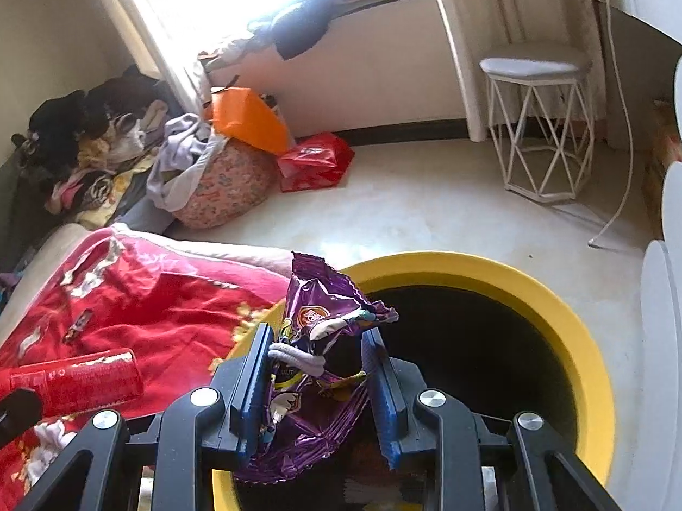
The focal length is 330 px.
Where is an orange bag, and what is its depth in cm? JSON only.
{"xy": [240, 114], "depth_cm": 139.6}
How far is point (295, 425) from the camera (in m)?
0.092
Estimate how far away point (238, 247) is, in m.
0.428
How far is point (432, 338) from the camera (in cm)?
26.7
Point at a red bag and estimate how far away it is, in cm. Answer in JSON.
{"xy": [319, 161], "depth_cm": 143.9}
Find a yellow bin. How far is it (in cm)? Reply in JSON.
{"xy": [503, 284], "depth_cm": 20.8}
